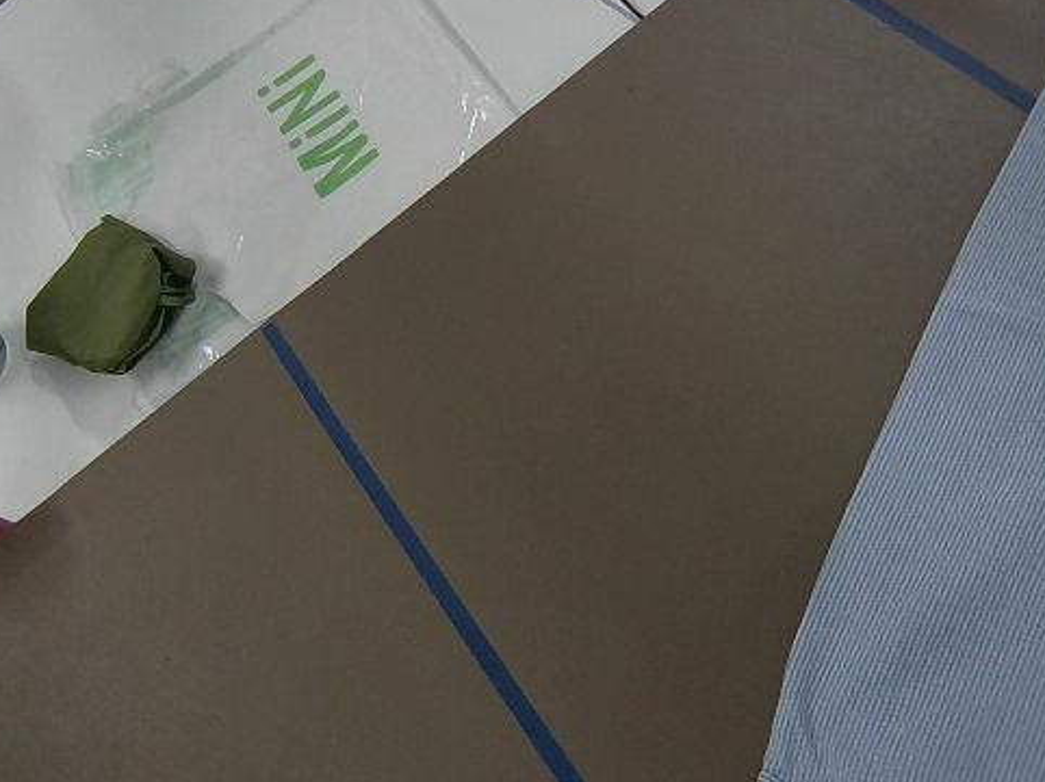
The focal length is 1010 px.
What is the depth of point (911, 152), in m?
0.543
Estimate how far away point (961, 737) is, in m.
0.415
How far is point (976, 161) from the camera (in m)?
0.529
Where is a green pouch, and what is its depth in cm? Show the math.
Position in the image: (111, 295)
Endpoints: (64, 361), (159, 243)
Span in pixels = √((159 - 64)² + (361 - 243)²) = 151 px
True span ≈ 11.5 cm
Distance from the camera = focal length · true span / span in pixels = 1010 · 11.5 / 151 = 76.9 cm
